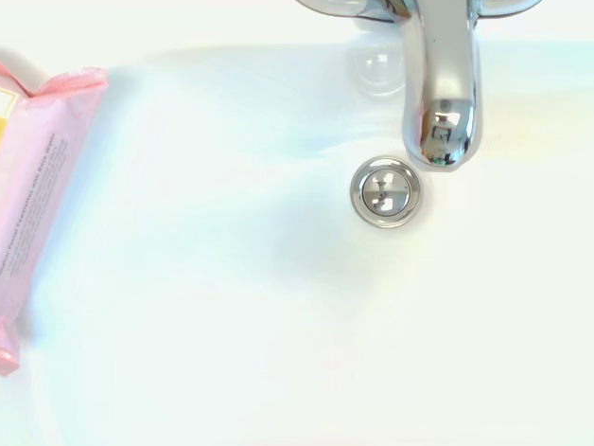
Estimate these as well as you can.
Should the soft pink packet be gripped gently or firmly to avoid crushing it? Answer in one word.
Gently
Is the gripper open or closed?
No gripper can be seen in this photo, so I can't tell whether it is open or closed.
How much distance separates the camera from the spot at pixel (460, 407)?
Approx. 0.400 meters.
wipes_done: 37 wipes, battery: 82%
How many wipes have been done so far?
37 wipes
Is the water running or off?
It looks off
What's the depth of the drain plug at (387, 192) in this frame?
Approx. 0.413 meters.
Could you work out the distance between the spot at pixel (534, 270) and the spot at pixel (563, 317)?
Approx. 0.038 meters.
